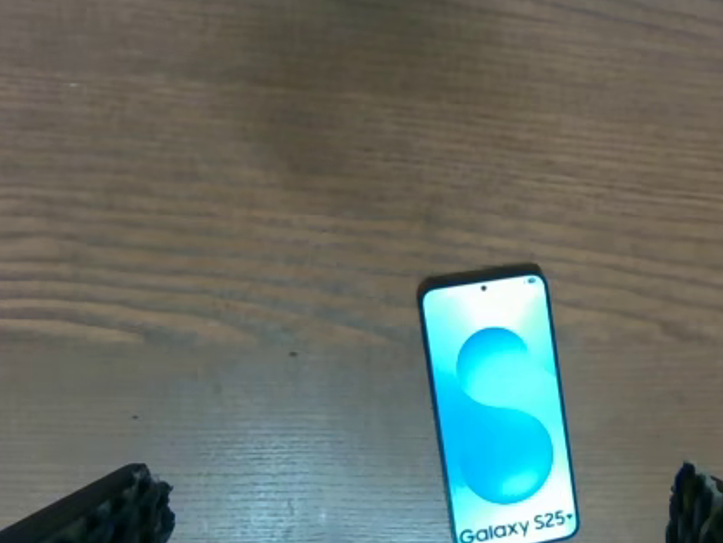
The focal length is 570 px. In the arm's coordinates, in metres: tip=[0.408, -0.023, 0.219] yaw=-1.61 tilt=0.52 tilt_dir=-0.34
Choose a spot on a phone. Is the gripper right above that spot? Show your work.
Phone: pixel (495, 380)
Where the gripper would land: (355, 379)
Offset right in the image: about 0.078 m
Offset up in the image: about -0.001 m
Image right, in the arm's axes = (cos(yaw), sin(yaw)) = (cos(-1.61), sin(-1.61)) = (-0.039, -0.999)
Image up, in the arm's axes = (-sin(yaw), cos(yaw)) = (0.999, -0.039)
Move = offset right * image right + offset up * image up = 0.078 * (-0.039, -0.999) + (-0.001) * (0.999, -0.039) = (-0.004, -0.078) m
Target = tip + move = (0.408, -0.023) + (-0.004, -0.078) = (0.404, -0.101) m
Distance to move = sqrt((-0.004)^2 + (-0.078)^2) = 0.078 m
Lined up (within 0.02 m)? 0.078 >= 0.02, so no
